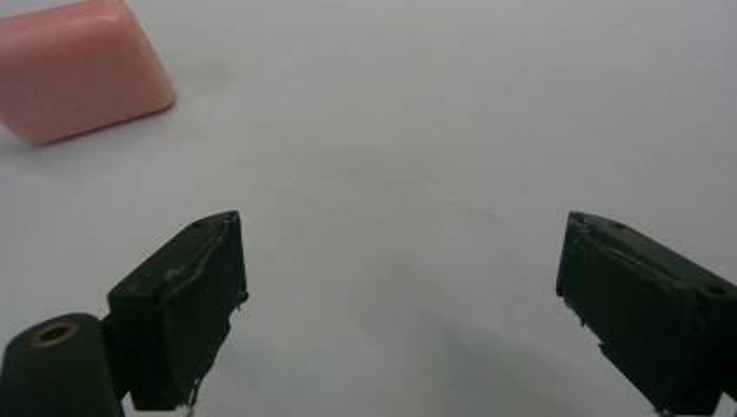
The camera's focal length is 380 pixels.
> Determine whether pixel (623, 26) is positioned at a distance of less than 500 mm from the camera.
Yes
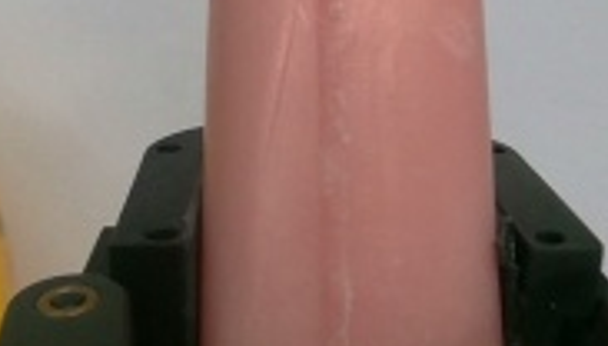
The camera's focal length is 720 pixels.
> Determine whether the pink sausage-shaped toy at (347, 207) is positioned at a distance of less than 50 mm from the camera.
No
